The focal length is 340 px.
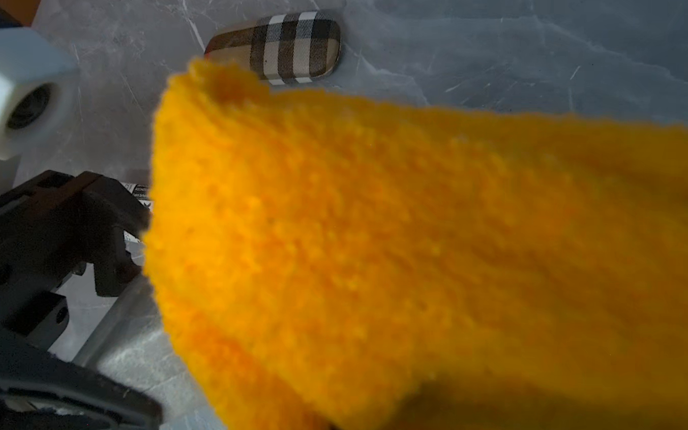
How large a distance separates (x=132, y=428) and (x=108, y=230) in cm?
9.8

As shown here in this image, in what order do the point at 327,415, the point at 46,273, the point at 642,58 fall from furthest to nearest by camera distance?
the point at 642,58
the point at 46,273
the point at 327,415

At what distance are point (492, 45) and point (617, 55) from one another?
0.08 m

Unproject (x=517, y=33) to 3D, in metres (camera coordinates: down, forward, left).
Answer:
(-0.142, 0.300, -0.142)

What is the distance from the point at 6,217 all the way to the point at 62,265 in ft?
0.14

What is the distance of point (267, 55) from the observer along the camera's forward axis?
329 mm

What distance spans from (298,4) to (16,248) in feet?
1.15

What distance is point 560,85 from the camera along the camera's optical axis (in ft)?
0.93

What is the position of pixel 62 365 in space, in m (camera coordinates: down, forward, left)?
(0.047, 0.105, 0.095)

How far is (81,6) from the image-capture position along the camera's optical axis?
1.688ft

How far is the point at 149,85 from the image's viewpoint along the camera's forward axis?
423 millimetres

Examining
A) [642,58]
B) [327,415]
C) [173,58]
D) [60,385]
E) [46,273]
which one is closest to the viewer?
[327,415]

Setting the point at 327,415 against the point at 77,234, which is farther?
the point at 77,234

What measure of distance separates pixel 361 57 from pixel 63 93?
0.908 feet

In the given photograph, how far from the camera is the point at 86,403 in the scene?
10.6 centimetres

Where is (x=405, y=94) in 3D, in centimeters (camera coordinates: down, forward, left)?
(-10.3, 31.8, -5.4)

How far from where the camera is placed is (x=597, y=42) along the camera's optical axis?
28.2 cm

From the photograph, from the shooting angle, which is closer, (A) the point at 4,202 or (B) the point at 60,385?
(B) the point at 60,385

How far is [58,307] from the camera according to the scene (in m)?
0.16

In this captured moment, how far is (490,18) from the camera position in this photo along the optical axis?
0.31 meters

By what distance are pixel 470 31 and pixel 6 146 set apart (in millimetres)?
333

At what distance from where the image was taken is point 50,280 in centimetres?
15.7
